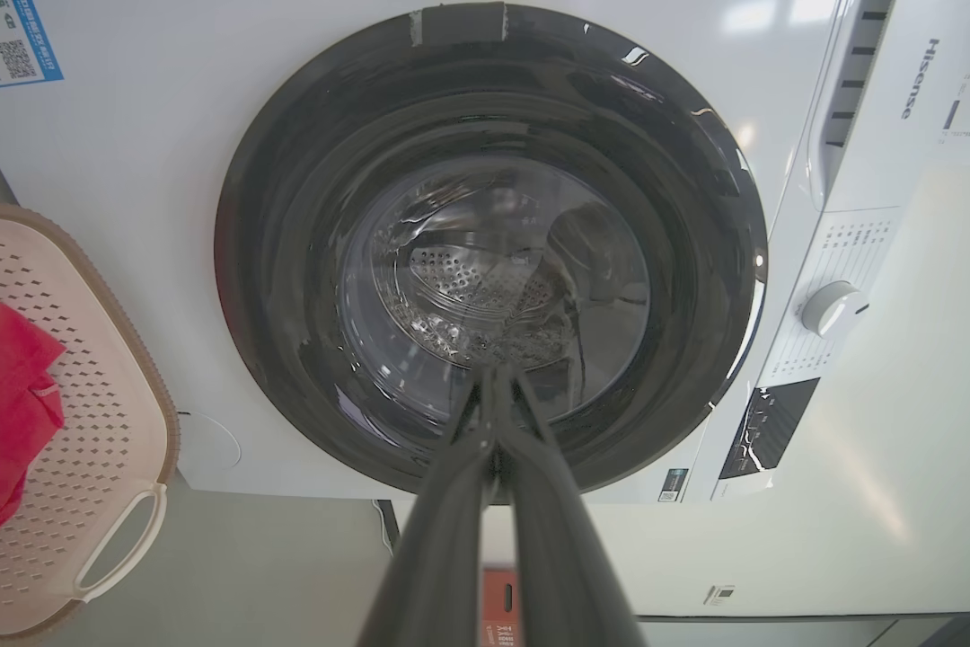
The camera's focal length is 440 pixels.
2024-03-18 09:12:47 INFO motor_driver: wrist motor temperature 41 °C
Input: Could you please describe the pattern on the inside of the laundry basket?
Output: The inside of the basket is covered with rows of small holes.
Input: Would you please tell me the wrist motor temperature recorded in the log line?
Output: The recorded wrist motor temperature is 41 °C.
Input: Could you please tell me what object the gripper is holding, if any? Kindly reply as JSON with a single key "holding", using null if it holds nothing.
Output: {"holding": null}
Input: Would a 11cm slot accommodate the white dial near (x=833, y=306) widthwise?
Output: Yes
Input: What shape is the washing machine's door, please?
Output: Round
